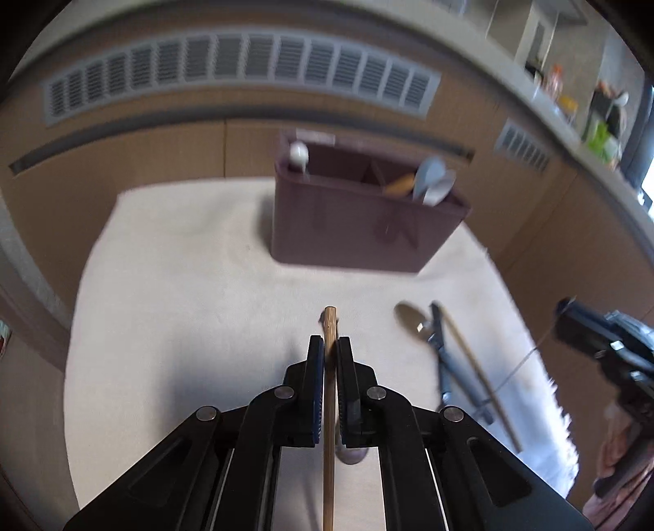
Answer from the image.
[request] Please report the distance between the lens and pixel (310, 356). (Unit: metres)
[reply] About 0.104 metres.
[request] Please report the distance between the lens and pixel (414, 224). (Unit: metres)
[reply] About 0.218 metres.
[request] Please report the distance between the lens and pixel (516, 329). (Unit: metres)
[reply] About 0.262 metres.
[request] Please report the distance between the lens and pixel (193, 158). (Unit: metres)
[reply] About 0.284 metres.
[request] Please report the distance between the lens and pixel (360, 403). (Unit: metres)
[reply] About 0.078 metres.
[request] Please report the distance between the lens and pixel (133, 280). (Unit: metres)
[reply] About 0.193 metres.
